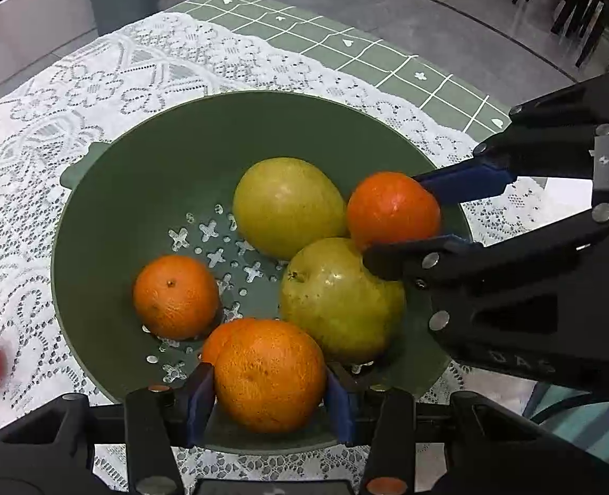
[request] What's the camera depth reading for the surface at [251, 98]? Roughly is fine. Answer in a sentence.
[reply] It's roughly 22 cm from the lens.
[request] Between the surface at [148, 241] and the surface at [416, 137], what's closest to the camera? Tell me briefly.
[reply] the surface at [148, 241]
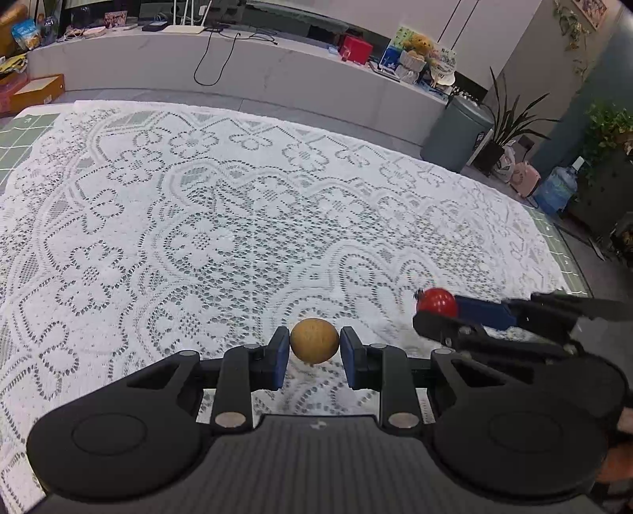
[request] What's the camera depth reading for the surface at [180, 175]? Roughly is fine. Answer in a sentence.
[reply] It's roughly 27 cm from the lens.
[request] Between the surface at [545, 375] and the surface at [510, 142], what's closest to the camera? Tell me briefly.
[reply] the surface at [545, 375]
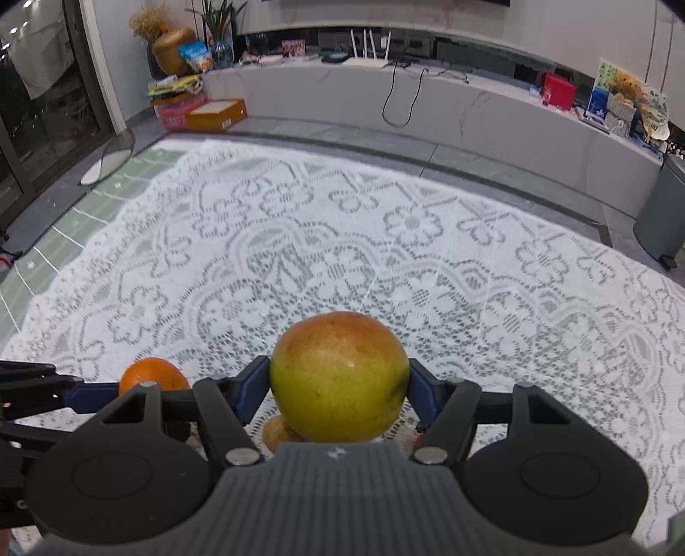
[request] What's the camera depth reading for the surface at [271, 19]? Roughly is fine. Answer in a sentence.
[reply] It's roughly 132 cm from the lens.
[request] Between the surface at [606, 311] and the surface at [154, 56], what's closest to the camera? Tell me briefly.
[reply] the surface at [606, 311]
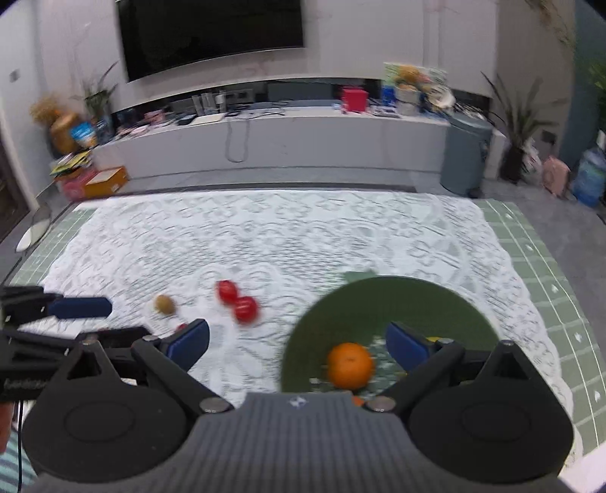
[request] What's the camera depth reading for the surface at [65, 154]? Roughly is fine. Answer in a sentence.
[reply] It's roughly 161 cm from the lens.
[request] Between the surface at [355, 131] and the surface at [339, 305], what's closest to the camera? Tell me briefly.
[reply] the surface at [339, 305]
